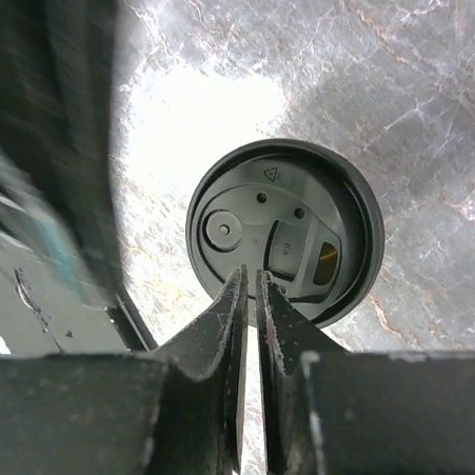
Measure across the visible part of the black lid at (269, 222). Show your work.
True size ≈ 8.5 cm
Edge pixels: (192, 201), (383, 253)
Apparent size = √((383 - 192)² + (253 - 201)²) = 198 px
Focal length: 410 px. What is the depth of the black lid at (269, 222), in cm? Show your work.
Depth = focal length · true size / apparent size = 410 · 8.5 / 198 = 17.6 cm
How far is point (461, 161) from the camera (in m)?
0.242
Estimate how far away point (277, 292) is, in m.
0.122
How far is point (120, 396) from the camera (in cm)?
3.8
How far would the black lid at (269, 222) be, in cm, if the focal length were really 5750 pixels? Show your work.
Depth = focal length · true size / apparent size = 5750 · 8.5 / 198 = 246.8 cm
